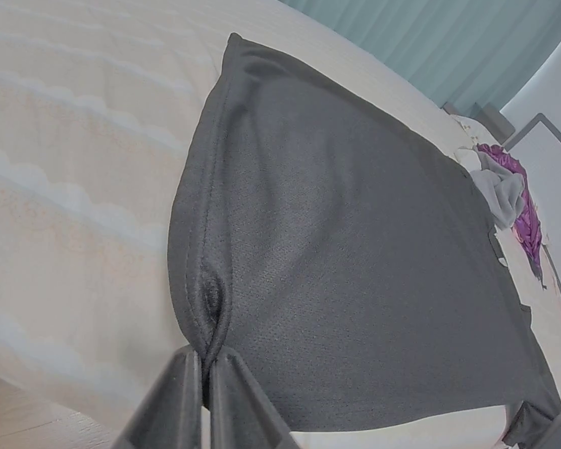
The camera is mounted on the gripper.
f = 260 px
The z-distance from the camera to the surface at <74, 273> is 9.7cm.
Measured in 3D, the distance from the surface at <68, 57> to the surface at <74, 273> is 21.4cm.
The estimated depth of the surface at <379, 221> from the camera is 25.3cm.
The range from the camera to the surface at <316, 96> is 33.9cm.
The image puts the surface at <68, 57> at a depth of 16.2cm.
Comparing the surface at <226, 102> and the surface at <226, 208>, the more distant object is the surface at <226, 102>.
